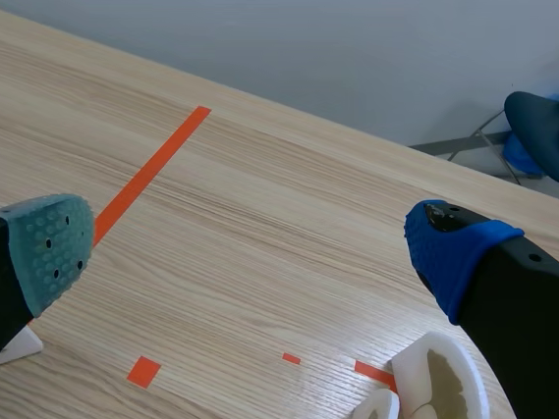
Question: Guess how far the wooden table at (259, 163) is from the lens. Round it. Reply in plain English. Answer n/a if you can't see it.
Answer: Depth: 0.47 m.

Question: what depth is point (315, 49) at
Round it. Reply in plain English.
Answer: Somewhere near 1.04 m.

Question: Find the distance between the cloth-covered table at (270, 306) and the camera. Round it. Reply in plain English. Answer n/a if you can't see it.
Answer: n/a

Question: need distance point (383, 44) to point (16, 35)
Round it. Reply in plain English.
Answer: They're about 0.91 m apart.

